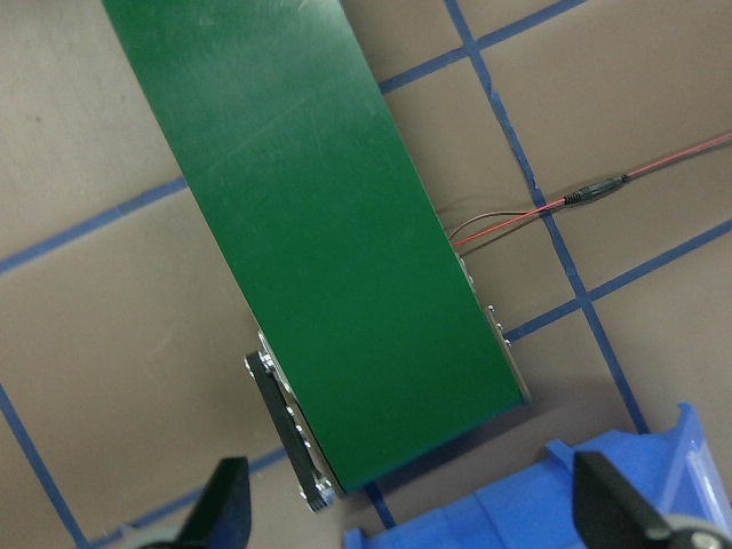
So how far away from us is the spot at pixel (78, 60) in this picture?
About 42.8 centimeters.

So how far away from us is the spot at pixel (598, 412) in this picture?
About 46.7 centimeters.

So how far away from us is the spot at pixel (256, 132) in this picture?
About 36.9 centimeters.

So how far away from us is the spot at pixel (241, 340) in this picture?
About 44.7 centimeters.

